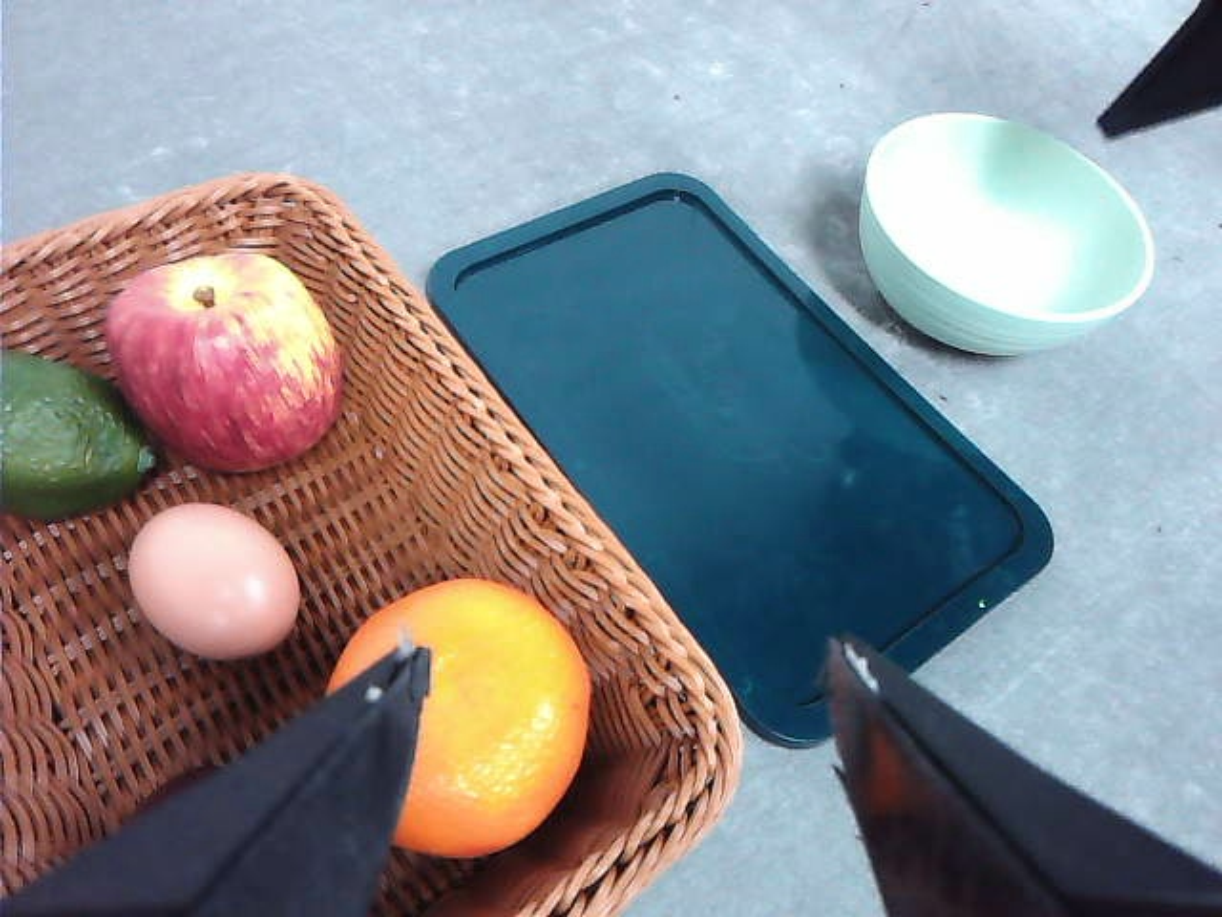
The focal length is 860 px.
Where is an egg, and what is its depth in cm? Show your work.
Position in the image: (214, 579)
Endpoints: (151, 519), (275, 643)
Apparent size = sqrt((275 - 151)^2 + (643 - 519)^2) = 175 px
Physical size ≈ 5.6 cm
Depth = focal length * physical size / apparent size = 860 * 5.6 / 175 = 27.5 cm
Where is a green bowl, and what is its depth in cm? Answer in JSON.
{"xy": [1003, 228], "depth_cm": 49.2}
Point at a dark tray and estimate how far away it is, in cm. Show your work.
Position in the image: (737, 430)
Endpoints: (583, 201), (926, 660)
Apparent size = sqrt((926 - 583)^2 + (660 - 201)^2) = 573 px
Physical size ≈ 27.2 cm
Depth = focal length * physical size / apparent size = 860 * 27.2 / 573 = 40.8 cm
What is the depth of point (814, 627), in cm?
33.8
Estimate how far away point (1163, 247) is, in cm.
50.4
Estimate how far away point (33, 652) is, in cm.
28.1
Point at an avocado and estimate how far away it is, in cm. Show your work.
Position in the image: (69, 442)
Endpoints: (78, 367), (78, 514)
Apparent size = 514 - 367 = 147 px
Physical size ≈ 5.0 cm
Depth = focal length * physical size / apparent size = 860 * 5.0 / 147 = 29.3 cm
